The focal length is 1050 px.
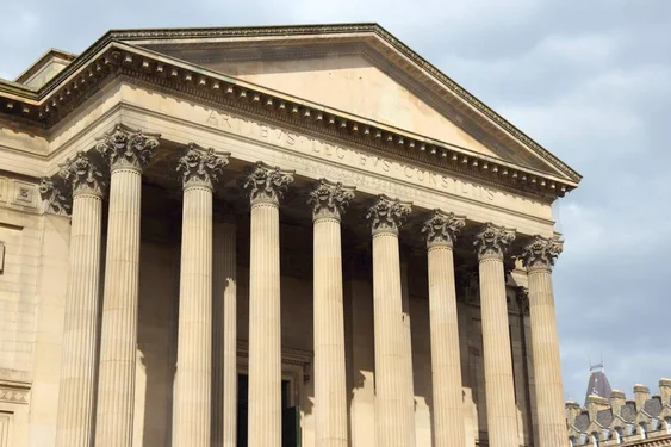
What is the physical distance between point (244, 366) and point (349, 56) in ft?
36.7

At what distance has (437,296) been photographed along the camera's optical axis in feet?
118

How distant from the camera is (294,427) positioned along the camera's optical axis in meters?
35.2

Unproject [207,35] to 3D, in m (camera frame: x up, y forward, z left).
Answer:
(5.71, 31.83, 3.87)

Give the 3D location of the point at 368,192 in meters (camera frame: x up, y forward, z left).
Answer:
(1.03, 34.77, -1.11)

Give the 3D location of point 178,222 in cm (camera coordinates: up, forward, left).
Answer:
(4, 3536, 529)

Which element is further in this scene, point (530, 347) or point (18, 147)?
point (530, 347)

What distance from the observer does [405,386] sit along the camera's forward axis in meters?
34.5

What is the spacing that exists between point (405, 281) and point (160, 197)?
1006 centimetres

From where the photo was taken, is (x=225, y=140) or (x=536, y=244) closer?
(x=225, y=140)

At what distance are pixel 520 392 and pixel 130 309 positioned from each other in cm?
1946

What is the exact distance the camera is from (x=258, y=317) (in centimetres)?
3097

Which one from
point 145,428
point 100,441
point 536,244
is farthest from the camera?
point 536,244

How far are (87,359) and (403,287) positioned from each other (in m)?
13.9

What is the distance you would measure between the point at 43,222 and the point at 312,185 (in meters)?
8.48

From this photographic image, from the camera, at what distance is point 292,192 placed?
113ft

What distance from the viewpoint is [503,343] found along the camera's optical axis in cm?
3656

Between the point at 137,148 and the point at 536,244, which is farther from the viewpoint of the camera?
the point at 536,244

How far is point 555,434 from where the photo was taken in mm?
36914

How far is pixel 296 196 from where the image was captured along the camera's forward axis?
114 feet

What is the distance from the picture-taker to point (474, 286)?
140 feet

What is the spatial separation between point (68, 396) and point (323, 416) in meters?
7.48

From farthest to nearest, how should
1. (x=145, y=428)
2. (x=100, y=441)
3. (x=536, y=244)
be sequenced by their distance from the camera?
(x=536, y=244) > (x=145, y=428) > (x=100, y=441)
